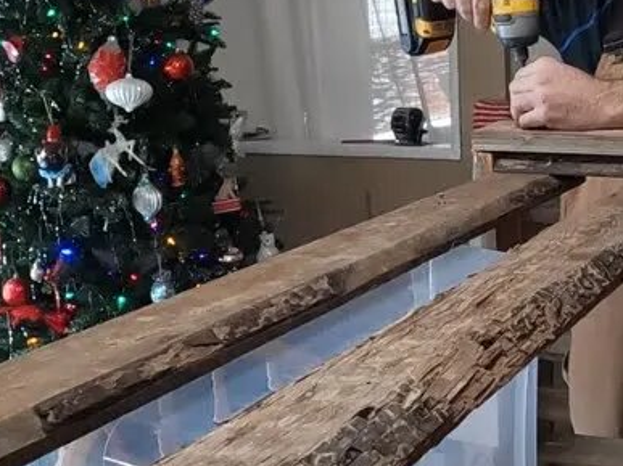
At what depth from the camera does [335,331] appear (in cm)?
100

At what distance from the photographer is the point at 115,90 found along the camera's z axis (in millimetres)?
2919

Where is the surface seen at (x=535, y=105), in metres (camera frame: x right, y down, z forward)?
(0.26, -0.15, 1.37)

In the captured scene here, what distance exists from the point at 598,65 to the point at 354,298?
1.12 m

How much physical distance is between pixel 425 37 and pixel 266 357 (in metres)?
0.88

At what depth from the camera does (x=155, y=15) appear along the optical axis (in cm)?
310

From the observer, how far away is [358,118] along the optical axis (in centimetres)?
385

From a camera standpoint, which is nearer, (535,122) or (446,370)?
(446,370)

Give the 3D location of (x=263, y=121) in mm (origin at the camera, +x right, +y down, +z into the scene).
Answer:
(-148, -370, 4073)

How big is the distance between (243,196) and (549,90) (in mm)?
2259

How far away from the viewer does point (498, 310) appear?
0.73 metres

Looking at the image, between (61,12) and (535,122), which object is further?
(61,12)

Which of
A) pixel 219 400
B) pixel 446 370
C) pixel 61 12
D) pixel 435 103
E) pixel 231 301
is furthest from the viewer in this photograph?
pixel 435 103

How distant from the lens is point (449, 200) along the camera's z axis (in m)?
1.12

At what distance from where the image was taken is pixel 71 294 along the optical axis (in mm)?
3155

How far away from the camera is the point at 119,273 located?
3161mm

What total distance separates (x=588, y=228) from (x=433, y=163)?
108 inches

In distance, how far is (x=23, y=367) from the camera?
0.70 metres

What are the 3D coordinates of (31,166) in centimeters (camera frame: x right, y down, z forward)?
(-67, -17, 314)

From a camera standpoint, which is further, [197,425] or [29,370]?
[197,425]

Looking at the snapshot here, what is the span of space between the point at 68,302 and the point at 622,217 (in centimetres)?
232

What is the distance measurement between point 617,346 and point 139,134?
1.66m

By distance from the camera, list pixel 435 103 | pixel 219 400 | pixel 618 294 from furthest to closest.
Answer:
pixel 435 103, pixel 618 294, pixel 219 400
